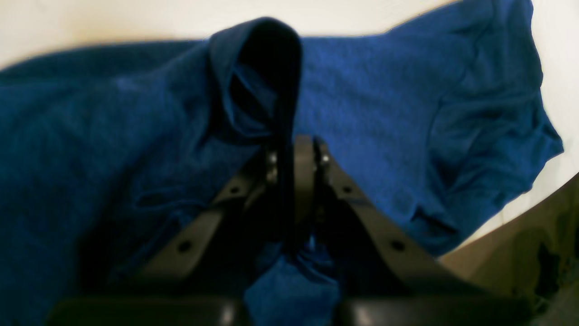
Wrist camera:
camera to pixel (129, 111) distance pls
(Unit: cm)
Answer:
10.9 centimeters.
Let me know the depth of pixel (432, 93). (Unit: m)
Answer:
0.180 meters.
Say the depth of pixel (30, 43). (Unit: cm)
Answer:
11.4 centimeters.
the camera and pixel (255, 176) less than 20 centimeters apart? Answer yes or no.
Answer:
Yes.
